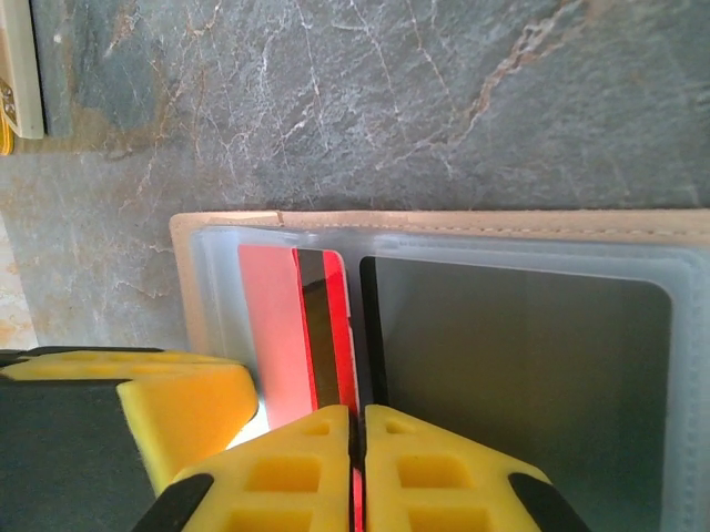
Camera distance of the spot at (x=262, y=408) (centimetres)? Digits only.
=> 13.8
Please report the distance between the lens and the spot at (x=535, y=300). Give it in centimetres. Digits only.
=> 7.2
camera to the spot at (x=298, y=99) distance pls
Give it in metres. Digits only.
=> 0.103
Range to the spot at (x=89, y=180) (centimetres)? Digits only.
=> 22.1
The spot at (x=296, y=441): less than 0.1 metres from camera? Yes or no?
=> Yes.
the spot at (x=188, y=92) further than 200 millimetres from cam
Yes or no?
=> No.
